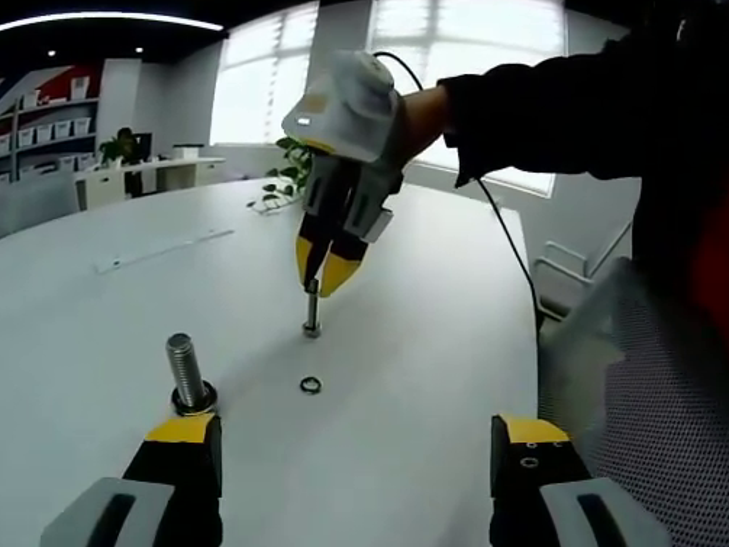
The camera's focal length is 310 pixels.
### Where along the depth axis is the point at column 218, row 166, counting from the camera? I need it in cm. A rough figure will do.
290 cm

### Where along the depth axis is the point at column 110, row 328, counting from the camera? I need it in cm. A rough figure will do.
24 cm

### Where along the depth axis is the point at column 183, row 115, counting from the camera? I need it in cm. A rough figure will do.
383 cm

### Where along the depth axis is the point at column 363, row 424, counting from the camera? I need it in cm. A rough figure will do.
21 cm

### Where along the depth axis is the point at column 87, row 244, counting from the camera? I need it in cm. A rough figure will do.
43 cm

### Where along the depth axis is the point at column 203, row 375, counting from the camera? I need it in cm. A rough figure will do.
22 cm

